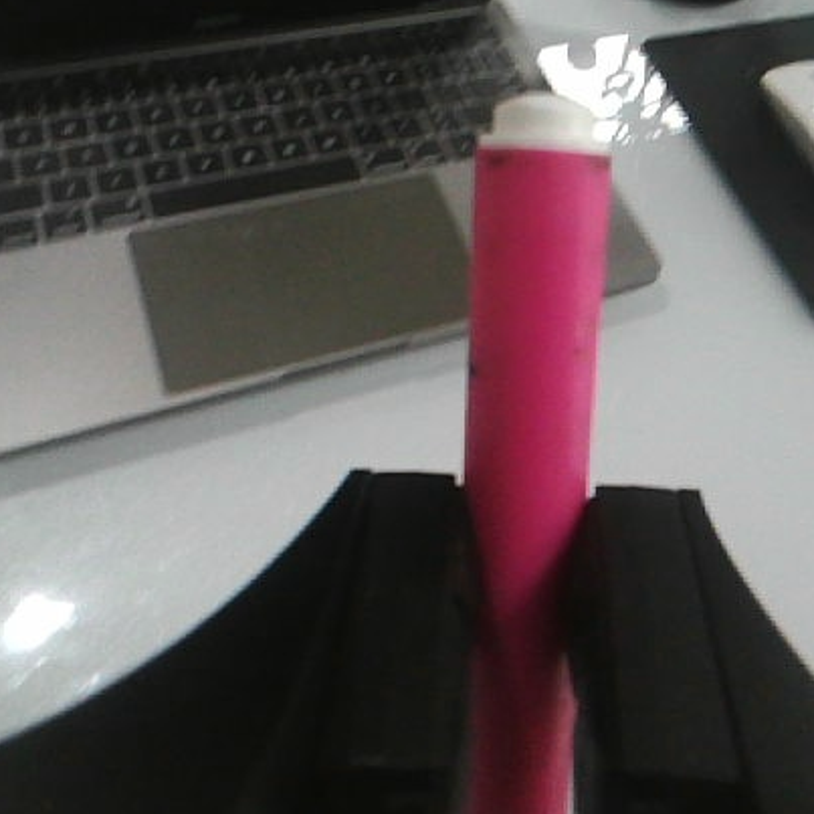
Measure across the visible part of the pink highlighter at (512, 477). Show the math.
True span ≈ 1.4 cm
Edges: (464, 475), (587, 482)
Span in pixels = sqrt((587 - 464)^2 + (482 - 475)^2) = 123 px
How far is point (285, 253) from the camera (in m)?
0.428
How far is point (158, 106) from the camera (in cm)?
46.9
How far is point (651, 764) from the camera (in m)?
0.073
